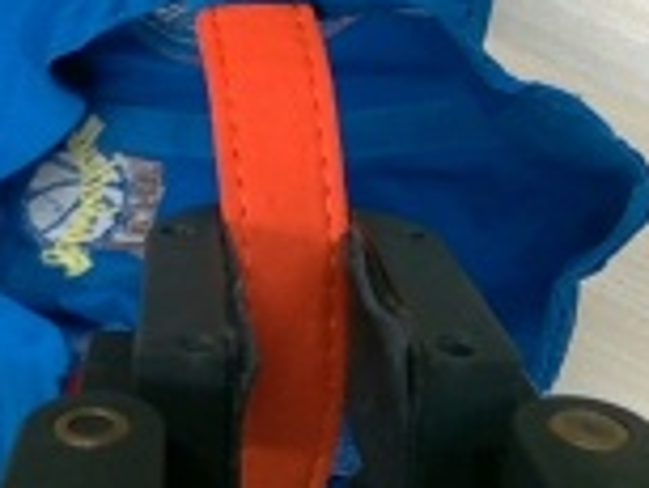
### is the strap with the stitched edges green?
no, the stitched strap is orange.

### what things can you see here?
there's an orange stitched strap, blue fabric with a basketball design on it, dark gripper jaws and a pale surface.

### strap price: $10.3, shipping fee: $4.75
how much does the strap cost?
the strap costs $10.3.

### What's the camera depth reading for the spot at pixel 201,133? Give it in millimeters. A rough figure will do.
274 mm

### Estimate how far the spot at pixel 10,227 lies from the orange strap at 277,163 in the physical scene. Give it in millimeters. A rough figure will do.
190 mm

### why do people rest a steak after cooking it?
resting lets the juices settle back into the meat so less runs out when it's cut.

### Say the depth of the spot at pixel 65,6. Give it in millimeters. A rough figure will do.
260 mm

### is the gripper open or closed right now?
it looks mostly closed, with its jaws on either side of a strap.

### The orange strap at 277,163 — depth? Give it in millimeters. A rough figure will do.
114 mm

